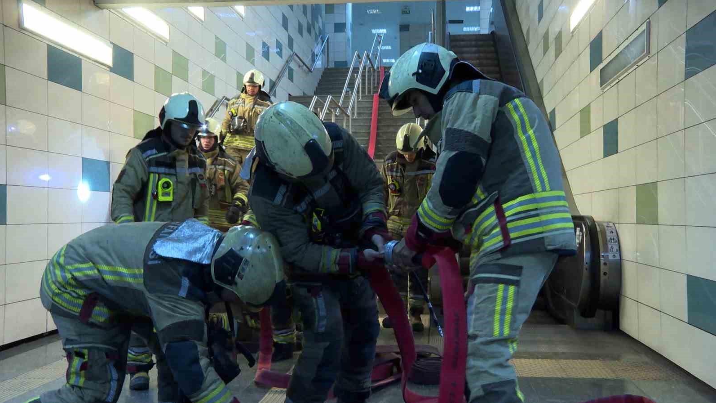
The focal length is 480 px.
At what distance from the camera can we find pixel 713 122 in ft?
9.01

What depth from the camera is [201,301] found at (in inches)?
68.8

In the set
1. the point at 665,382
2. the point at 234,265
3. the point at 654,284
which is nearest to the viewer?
the point at 234,265

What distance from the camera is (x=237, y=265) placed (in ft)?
5.40

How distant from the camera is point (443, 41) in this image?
30.2 ft

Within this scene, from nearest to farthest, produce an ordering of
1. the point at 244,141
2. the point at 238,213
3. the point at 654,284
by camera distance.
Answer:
the point at 654,284 < the point at 238,213 < the point at 244,141

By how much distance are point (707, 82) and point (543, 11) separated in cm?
404

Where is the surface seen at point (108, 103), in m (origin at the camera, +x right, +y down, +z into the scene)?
(-2.45, -0.96, 4.70)

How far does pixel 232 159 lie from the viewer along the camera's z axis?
4905mm

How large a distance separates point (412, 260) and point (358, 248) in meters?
0.36

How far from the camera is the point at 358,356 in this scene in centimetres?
228

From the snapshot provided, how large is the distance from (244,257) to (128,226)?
22.3 inches

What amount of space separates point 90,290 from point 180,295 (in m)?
0.45

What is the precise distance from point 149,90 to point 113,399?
427 centimetres

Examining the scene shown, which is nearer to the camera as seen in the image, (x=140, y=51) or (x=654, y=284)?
(x=654, y=284)

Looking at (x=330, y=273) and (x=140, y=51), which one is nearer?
(x=330, y=273)

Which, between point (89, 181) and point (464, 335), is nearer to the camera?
point (464, 335)

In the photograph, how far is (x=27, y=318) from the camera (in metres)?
3.85

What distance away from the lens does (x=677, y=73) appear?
313cm

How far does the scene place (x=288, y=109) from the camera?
1.96 m

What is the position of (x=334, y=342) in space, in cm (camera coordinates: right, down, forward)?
(-10, 60, 203)

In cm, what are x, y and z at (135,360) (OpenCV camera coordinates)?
(-136, 97, 293)

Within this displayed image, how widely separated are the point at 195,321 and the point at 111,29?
4.24 metres
